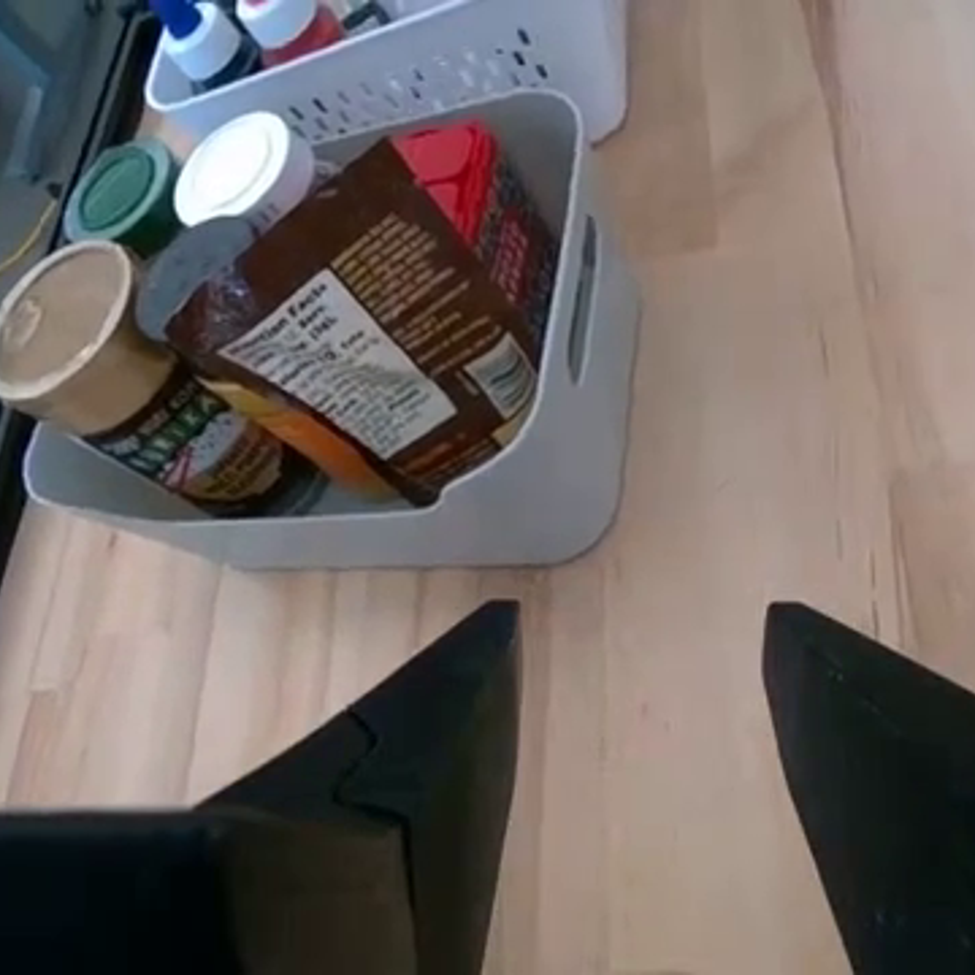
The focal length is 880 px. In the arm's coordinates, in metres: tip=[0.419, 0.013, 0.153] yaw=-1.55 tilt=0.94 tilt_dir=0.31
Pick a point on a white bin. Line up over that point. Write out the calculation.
White bin: pixel (461, 52)
Where the gripper would land: (824, 844)
Gap right in the picture ~ -0.079 m
Gap up in the picture ~ 0.266 m
Picture right, in the arm's axes = (cos(yaw), sin(yaw)) = (cos(-1.55), sin(-1.55)) = (0.021, -1.000)
Picture up, in the arm's axes = (-sin(yaw), cos(yaw)) = (1.000, 0.021)
Move = gap right * picture right + gap up * picture up = -0.079 * (0.021, -1.000) + 0.266 * (1.000, 0.021) = (0.264, 0.085) m
Target = tip + move = (0.419, 0.013) + (0.264, 0.085) = (0.683, 0.098) m
Distance to move = sqrt(0.264**2 + 0.085**2) = 0.277 m
Lined up before the move (within 0.02 m)? 0.277 >= 0.02, so no
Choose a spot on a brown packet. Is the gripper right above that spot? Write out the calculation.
Brown packet: pixel (348, 312)
Where the gripper would land: (824, 844)
Gap right in the picture ~ -0.096 m
Gap up in the picture ~ 0.129 m
Picture right, in the arm's axes = (cos(yaw), sin(yaw)) = (cos(-1.55), sin(-1.55)) = (0.021, -1.000)
Picture up, in the arm's axes = (-sin(yaw), cos(yaw)) = (1.000, 0.021)
Move = gap right * picture right + gap up * picture up = -0.096 * (0.021, -1.000) + 0.129 * (1.000, 0.021) = (0.127, 0.099) m
Target = tip + move = (0.419, 0.013) + (0.127, 0.099) = (0.546, 0.112) m
Distance to move = sqrt(0.127**2 + 0.099**2) = 0.161 m
Lined up (within 0.02 m)? 0.161 >= 0.02, so no
